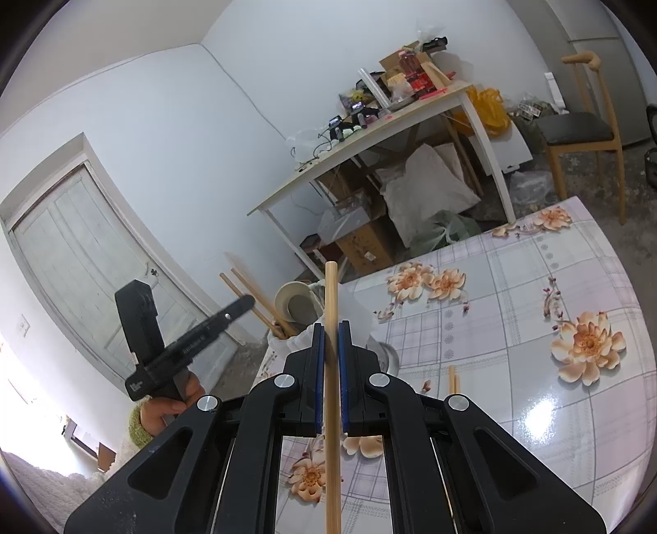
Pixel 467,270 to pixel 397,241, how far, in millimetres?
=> Approx. 1154 mm.
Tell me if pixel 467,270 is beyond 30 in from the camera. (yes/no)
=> No.
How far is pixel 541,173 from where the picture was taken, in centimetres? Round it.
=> Approx. 102 cm.
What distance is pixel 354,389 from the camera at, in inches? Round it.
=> Approx. 3 in.
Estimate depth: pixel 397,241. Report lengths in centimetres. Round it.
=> Approx. 153 cm.
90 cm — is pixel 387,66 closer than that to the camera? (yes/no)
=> No.
